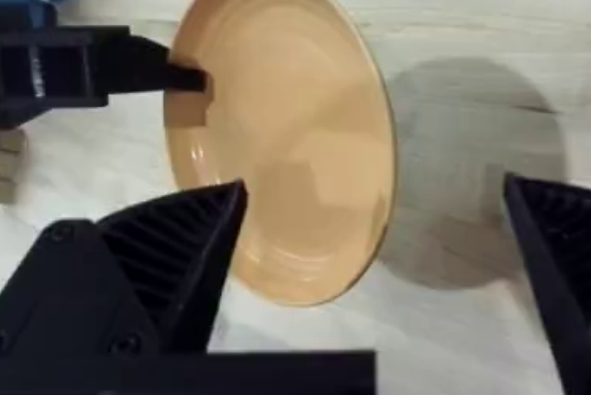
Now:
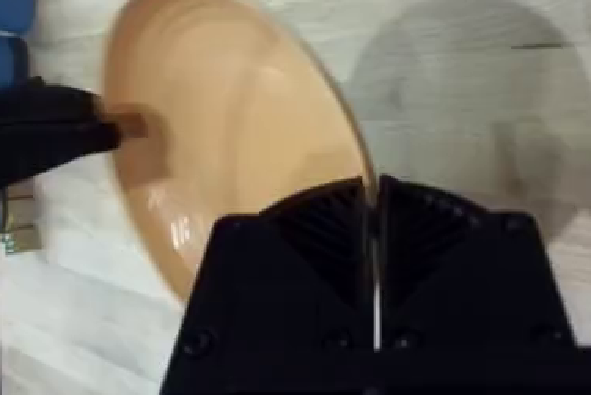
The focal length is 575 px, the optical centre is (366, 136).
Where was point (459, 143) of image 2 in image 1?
[454, 176]
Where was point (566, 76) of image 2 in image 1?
[555, 137]
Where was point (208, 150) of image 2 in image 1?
[278, 113]
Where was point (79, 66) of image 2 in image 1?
hidden
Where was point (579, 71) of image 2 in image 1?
[566, 136]
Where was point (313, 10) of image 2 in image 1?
hidden
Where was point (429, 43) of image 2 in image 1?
[446, 89]
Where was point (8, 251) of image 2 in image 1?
out of view
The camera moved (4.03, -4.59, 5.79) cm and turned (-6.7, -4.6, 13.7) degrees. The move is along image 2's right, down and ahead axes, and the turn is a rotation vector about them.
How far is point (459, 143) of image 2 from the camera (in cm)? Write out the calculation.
Match in image 1: (454, 176)
Lens distortion: small
Without the rotation = (454, 176) rotated by (6.7, 4.6, -13.7) degrees = (501, 81)
Shift in y = 81 - 143 = -62 px
Pixels from centre = 81 - 136 = -55 px
Depth = (focal length · move down - pixels from centre · move ahead) / shift = (575 · (-4.59) - (-55) · 5.79) / (-62) = (-2639.25 - (-318.45)) / (-62) = -2320.8 / (-62) = 37.4 cm
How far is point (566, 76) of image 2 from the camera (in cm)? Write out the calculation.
Match in image 1: (555, 137)
Lens distortion: small
Without the rotation = (555, 137) rotated by (6.7, 4.6, -13.7) degrees = (596, 17)
Shift in y = 17 - 76 = -59 px
Pixels from centre = 17 - 136 = -119 px
Depth = (focal length · move down - pixels from centre · move ahead) / shift = (575 · (-4.59) - (-119) · 5.79) / (-59) = (-2639.25 - (-689.01)) / (-59) = -1950.24 / (-59) = 33.1 cm
